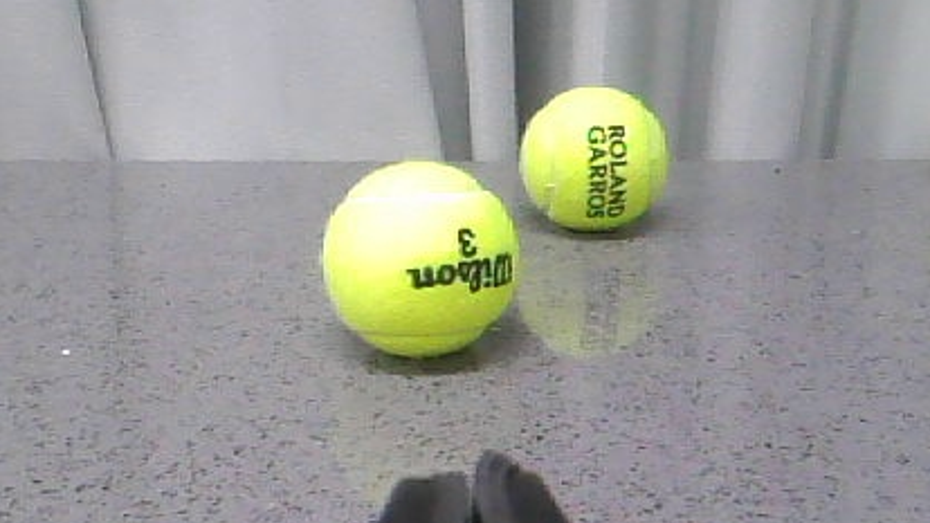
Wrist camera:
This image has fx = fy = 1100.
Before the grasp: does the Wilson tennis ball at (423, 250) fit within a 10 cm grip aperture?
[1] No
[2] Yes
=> 2
